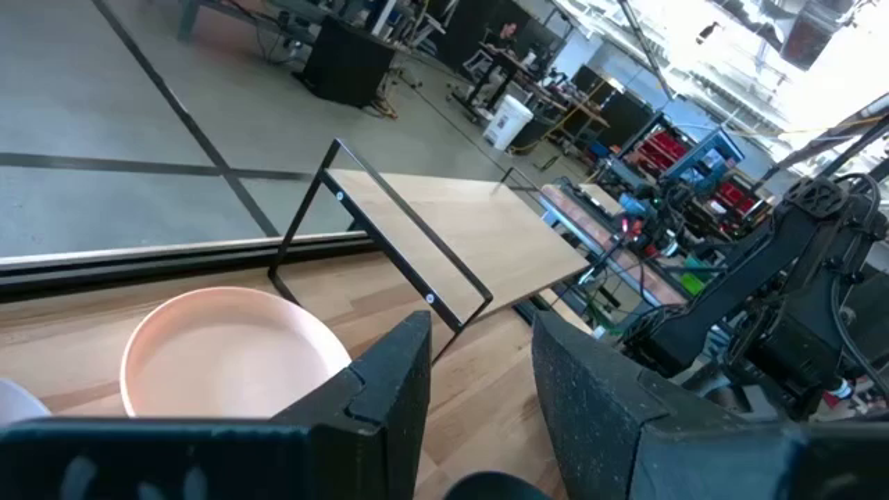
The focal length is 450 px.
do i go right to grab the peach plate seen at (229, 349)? No
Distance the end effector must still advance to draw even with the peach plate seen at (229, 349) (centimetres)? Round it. 24cm
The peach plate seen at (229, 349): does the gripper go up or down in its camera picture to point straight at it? Down
